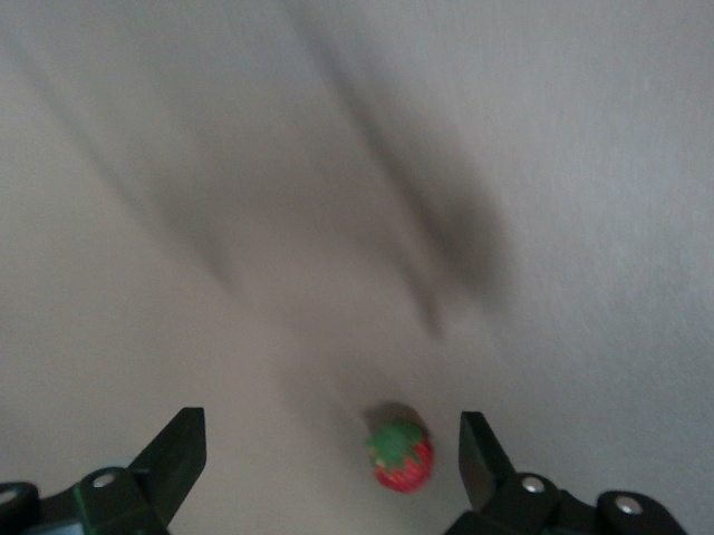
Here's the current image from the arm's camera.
### Along the line the hand is pointing, how far ahead of the fingertips does the strawberry at column 399, row 446 lie?
Options: 12.5 centimeters | 7.0 centimeters | 3.9 centimeters | 2.2 centimeters
3.9 centimeters

### Does the extended centerline of the gripper come within 2 centimeters of the strawberry at column 399, row 446?
Options: Yes | No
No

